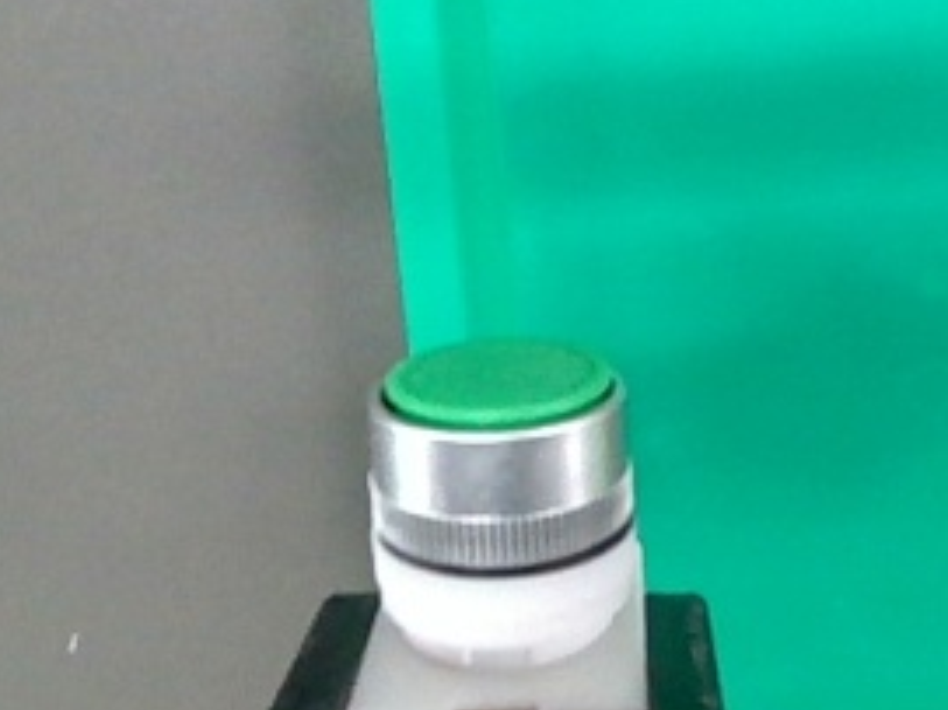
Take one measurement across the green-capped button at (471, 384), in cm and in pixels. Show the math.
True size ≈ 2.5 cm
Opposite edges: (386, 384), (613, 384)
Apparent size = 613 - 386 = 227 px
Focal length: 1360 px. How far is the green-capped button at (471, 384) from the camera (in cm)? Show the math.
Distance = focal length * true size / apparent size = 1360 * 2.5 / 227 = 15.0 cm
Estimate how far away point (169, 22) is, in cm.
32.4
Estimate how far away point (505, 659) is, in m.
0.142
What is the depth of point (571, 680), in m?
0.141
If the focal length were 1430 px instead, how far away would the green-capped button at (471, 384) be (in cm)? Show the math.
Distance = focal length * true size / apparent size = 1430 * 2.5 / 227 = 15.7 cm
